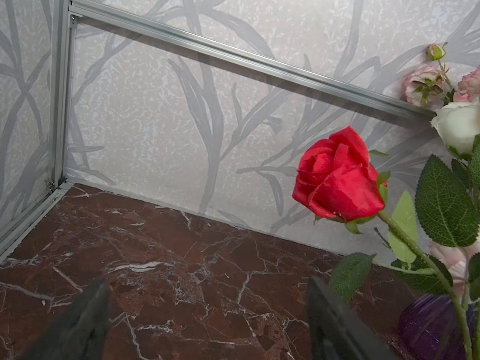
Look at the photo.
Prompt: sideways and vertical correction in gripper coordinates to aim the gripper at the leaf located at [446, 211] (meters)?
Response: To center the leaf located at [446, 211] on the tool axis, the gripper moves 0.195 m right and 0.053 m down.

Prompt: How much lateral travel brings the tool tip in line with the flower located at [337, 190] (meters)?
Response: Around 0.085 m right.

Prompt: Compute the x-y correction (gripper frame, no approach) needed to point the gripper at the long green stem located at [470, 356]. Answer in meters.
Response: It's 0.242 m right and 0.182 m down in the gripper's frame.

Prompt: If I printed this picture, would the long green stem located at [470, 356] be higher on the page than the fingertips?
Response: No.

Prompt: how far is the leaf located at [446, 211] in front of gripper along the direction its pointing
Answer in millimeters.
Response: About 102 mm along the axis.

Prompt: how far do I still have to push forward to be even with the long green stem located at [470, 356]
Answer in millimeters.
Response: Close to 68 mm.

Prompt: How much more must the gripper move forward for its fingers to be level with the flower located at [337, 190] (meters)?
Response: Roughly 0.076 m ahead of the tips.

